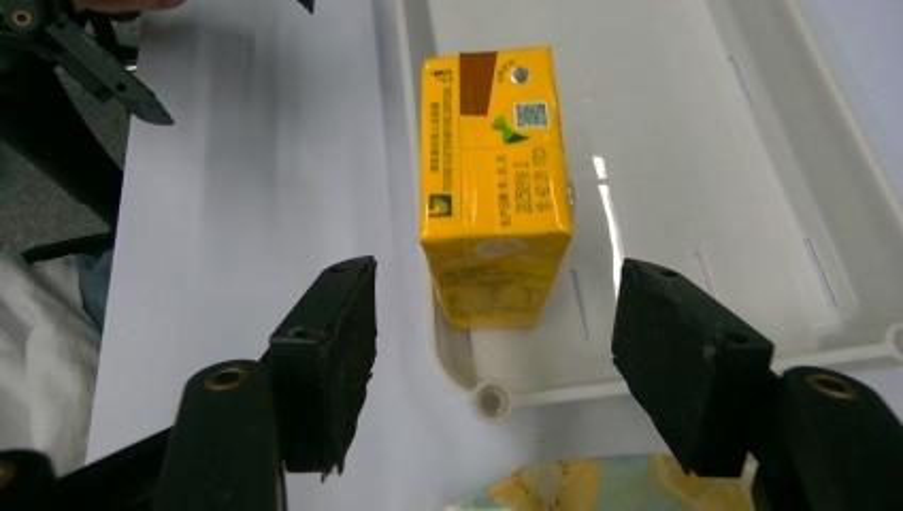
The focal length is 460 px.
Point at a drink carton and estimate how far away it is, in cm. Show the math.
Location: (495, 186)
Endpoints: (422, 187), (569, 187)
Size in the image = 569 − 422 = 147 px
True size ≈ 4.0 cm
Distance = focal length × true size ÷ size in the image = 460 × 4.0 ÷ 147 = 12.5 cm
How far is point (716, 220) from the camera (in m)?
0.236
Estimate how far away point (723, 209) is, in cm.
23.8
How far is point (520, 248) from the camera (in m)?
0.129
